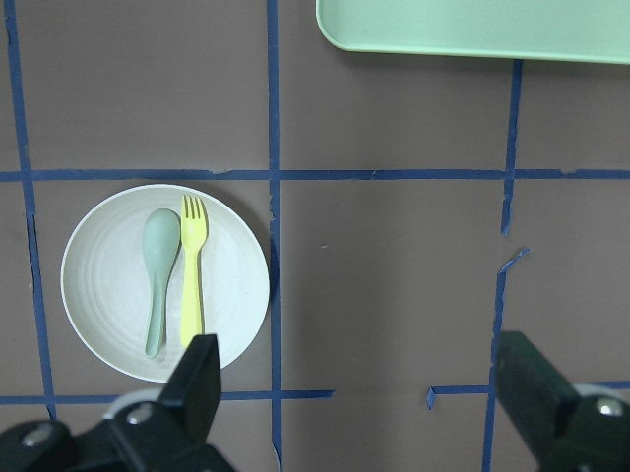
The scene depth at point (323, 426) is 50.4 centimeters.
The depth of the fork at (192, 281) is 45.3 centimeters.
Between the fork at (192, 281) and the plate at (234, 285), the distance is 4.2 centimeters.
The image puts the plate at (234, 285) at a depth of 46.8 centimeters.
